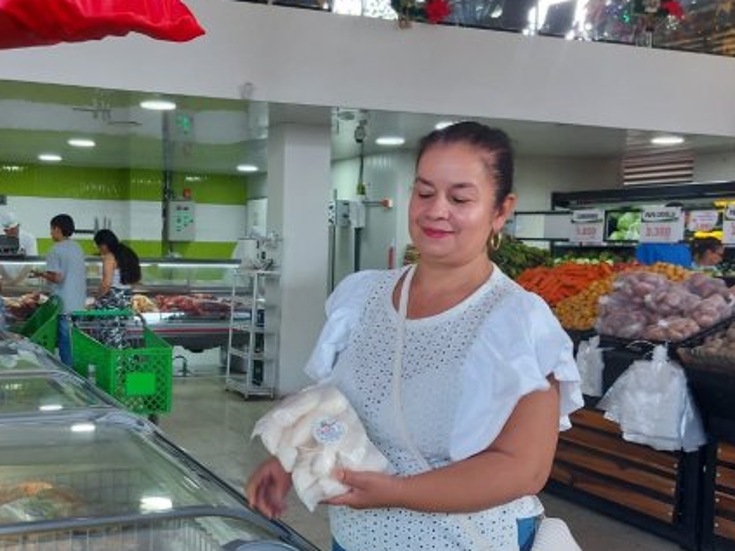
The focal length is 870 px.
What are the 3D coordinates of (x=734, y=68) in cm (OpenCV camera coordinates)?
(362, -205, 915)

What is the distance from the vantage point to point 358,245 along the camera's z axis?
38.9 ft

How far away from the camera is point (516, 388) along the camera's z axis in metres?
1.42

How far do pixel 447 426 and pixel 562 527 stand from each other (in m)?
0.34

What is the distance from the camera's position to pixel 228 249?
13963mm

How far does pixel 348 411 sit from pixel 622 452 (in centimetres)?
365

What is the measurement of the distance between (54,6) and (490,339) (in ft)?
6.38

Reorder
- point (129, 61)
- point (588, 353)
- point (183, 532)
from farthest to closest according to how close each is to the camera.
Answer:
1. point (129, 61)
2. point (588, 353)
3. point (183, 532)

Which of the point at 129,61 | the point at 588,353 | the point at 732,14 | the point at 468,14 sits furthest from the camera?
the point at 732,14

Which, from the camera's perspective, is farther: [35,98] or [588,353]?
[35,98]

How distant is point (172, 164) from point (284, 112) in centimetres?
530

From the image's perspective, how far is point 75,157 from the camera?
38.5 feet

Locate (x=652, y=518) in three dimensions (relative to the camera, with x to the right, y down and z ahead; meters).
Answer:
(1.44, 1.24, 4.55)

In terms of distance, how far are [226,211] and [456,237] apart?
498 inches

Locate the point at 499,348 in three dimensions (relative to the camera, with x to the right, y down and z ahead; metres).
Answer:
(0.21, 0.12, 1.45)

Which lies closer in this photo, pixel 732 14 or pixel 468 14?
pixel 468 14

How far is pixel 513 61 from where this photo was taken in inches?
312

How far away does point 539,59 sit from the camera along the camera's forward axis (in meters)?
8.05

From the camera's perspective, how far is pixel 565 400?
1.57 m

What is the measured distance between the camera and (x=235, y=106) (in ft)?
23.8

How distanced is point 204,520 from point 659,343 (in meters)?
3.49

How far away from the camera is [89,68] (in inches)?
247

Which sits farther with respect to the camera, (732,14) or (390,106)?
(732,14)
